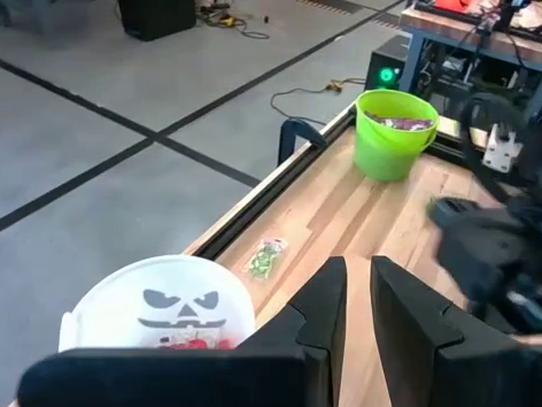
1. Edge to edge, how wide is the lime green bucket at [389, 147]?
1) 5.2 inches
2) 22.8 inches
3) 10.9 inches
1)
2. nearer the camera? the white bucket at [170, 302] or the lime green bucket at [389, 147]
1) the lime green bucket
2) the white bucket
2)
